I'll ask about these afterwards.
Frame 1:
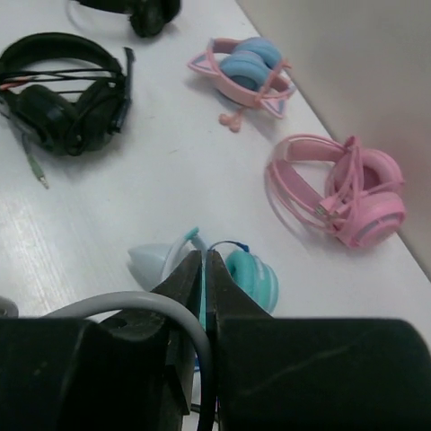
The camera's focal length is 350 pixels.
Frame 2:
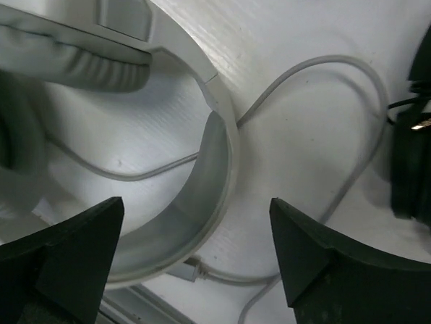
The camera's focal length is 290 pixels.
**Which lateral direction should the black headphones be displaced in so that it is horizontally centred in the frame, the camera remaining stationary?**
left

